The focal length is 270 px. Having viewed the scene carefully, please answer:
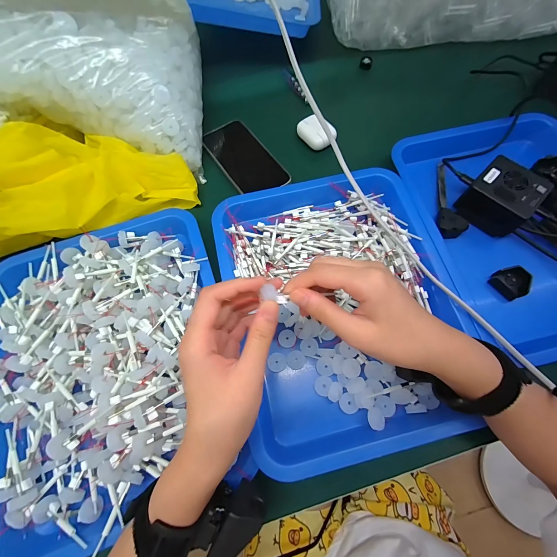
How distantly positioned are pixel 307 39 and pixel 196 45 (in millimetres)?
232

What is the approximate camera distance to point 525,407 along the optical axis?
21.3 cm

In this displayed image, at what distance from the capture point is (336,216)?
37.5 cm

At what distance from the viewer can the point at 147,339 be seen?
0.274m

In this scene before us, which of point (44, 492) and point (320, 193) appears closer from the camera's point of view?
point (44, 492)

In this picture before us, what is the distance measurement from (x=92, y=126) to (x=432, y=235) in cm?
46.3

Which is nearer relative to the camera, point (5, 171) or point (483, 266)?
point (5, 171)

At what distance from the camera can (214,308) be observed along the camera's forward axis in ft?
0.640

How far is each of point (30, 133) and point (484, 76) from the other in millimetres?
666

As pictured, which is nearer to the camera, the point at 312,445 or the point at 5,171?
the point at 312,445

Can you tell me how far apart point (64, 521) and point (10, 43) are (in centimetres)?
48.7

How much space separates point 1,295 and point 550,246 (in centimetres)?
67.7

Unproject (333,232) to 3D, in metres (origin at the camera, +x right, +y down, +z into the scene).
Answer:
(0.074, -0.061, 0.361)

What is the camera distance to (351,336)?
19.8cm

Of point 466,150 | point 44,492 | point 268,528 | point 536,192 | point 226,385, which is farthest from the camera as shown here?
point 466,150

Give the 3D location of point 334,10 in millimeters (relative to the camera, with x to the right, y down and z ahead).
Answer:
(97, -460, 477)

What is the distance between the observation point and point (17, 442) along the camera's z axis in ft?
0.880

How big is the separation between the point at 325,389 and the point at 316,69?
559 mm

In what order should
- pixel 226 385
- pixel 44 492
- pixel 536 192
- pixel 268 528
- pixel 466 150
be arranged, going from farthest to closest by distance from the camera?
pixel 466 150 > pixel 268 528 > pixel 536 192 > pixel 44 492 > pixel 226 385

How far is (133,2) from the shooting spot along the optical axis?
370 mm

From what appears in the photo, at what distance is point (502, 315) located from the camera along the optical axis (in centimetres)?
41.0

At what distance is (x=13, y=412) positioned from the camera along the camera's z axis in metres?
0.266

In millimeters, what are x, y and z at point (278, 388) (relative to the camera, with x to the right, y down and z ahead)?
(0, 123, 299)
